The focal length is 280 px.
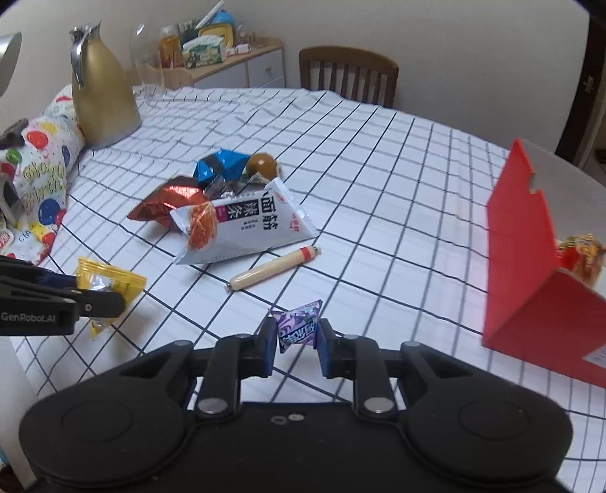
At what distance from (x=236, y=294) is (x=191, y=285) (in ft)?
0.15

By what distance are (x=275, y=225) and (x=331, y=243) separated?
0.185ft

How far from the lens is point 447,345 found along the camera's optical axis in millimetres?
195

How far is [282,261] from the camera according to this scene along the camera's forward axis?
9.64 inches

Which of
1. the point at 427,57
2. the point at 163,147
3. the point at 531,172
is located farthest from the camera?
the point at 427,57

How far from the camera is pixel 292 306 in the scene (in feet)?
0.74

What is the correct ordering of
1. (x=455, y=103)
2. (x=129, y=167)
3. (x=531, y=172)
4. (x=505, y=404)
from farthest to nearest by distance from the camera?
1. (x=455, y=103)
2. (x=129, y=167)
3. (x=531, y=172)
4. (x=505, y=404)

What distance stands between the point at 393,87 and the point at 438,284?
0.91 metres

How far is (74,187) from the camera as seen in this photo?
14.61 inches

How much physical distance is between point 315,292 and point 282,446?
189 millimetres

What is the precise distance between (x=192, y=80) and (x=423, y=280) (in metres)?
0.77

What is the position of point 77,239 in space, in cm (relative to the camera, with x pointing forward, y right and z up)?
(28.8, -29.0, 2.5)

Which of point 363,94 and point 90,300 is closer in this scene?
point 90,300

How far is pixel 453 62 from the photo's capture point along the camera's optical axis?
2.483ft

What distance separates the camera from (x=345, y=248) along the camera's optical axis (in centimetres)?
26.3

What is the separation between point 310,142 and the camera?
0.39 m

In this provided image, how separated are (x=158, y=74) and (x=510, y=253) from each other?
866mm

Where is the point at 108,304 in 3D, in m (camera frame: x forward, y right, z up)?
(0.147, -0.119, -0.029)

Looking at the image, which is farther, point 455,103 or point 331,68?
point 331,68

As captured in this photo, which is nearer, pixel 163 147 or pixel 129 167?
pixel 129 167

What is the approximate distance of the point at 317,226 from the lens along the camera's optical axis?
0.28 meters

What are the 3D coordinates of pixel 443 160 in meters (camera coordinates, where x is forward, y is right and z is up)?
(0.367, 0.220, 0.149)

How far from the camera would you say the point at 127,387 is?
5.6 centimetres
